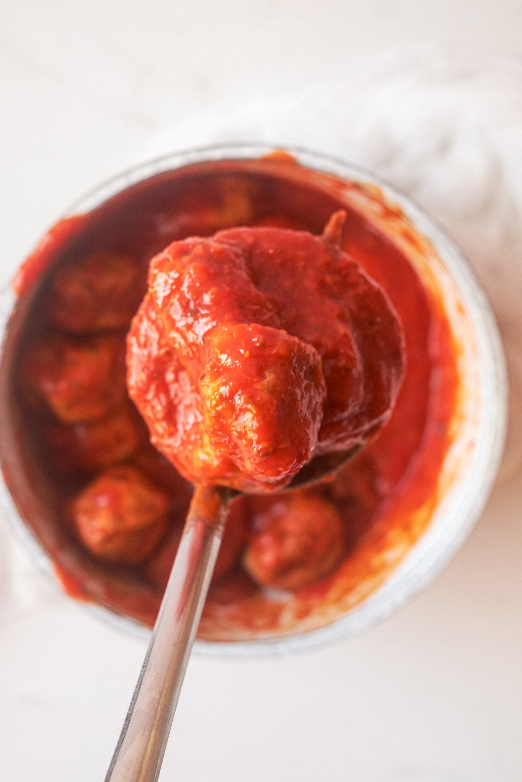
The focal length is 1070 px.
Input: Measure the width of the sauce-coated meatball at column 75, row 375 from the image.
a. 0.024 m
b. 0.046 m
c. 0.168 m
d. 0.088 m
Output: b.
Input: Range to the sauce-coated meatball at column 75, row 375?
a. 0.475 m
b. 0.321 m
Output: a.
